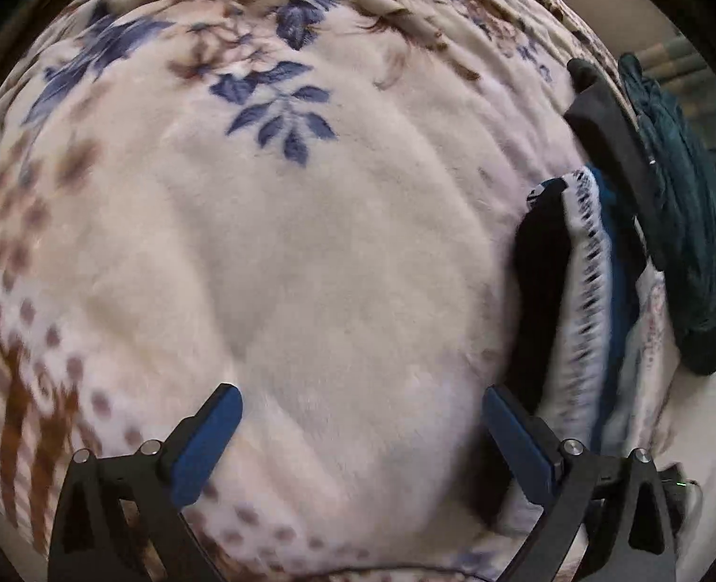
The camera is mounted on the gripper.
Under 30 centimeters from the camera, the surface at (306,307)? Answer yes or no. yes
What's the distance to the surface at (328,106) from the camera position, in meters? 0.135 meters
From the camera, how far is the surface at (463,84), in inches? 6.9 inches
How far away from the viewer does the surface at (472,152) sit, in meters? 0.172 meters
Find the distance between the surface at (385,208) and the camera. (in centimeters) 14.0 centimeters
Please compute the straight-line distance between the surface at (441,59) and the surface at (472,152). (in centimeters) 9.0 centimeters
